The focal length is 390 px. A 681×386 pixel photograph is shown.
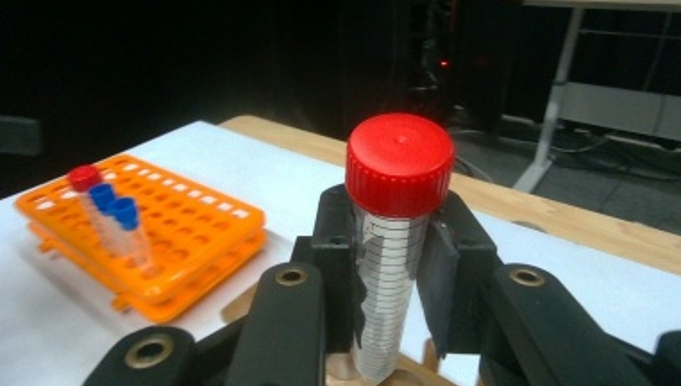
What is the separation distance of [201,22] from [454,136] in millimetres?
1298

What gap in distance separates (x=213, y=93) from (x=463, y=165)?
3.652 feet

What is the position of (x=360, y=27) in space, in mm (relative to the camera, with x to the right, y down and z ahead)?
(77, -645, 1516)

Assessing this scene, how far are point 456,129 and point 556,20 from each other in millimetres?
668

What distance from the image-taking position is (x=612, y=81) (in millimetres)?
1592

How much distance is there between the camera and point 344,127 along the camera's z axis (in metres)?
1.78

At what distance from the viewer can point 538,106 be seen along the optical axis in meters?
2.01

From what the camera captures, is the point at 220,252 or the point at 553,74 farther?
the point at 553,74

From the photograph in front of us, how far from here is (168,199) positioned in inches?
15.19

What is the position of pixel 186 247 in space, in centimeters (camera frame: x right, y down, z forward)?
(-12.6, 4.5, 32.1)

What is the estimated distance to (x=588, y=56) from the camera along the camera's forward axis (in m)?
1.60

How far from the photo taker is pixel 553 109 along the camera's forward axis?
1.52 metres

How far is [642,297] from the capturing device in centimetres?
31.1

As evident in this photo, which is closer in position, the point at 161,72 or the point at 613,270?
the point at 613,270

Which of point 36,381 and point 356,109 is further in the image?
point 356,109

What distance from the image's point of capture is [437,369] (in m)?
0.20

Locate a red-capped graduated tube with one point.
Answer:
(394,251)
